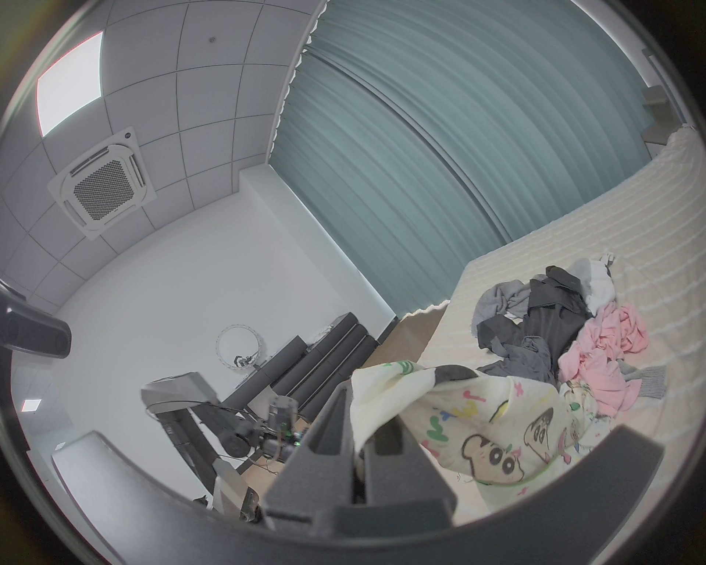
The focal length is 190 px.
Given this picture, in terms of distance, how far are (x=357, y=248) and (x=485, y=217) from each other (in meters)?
1.425

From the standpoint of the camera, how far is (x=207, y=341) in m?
1.679

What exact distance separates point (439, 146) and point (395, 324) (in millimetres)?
2020

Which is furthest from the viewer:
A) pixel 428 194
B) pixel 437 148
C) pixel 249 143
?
pixel 249 143

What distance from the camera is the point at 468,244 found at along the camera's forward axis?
1387 millimetres

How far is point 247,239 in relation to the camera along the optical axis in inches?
89.22

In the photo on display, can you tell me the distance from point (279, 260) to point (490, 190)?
2.339 meters

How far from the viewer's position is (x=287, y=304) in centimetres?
223.7

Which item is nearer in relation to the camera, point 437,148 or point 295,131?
point 437,148

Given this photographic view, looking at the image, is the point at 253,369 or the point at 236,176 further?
the point at 236,176

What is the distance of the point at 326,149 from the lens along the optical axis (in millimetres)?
1693

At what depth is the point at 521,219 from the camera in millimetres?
1011

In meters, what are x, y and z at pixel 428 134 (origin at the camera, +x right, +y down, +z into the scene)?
(0.541, -1.058, 1.091)

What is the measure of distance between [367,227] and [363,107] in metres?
1.147

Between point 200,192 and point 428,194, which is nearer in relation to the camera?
point 428,194

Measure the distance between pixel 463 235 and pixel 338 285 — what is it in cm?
144.1

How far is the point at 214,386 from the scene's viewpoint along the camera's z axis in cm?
155.3

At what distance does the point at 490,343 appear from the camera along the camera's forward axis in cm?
47.0

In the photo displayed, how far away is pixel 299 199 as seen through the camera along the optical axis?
2401 millimetres

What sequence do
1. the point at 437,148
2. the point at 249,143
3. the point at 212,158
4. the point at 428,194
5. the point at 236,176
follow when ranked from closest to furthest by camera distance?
the point at 437,148 < the point at 428,194 < the point at 212,158 < the point at 249,143 < the point at 236,176

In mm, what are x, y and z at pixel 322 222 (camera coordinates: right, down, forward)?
(-388, -777, 2376)

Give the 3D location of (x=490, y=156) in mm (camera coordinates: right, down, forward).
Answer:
(902, -824, 929)

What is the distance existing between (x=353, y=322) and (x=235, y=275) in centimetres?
152.9
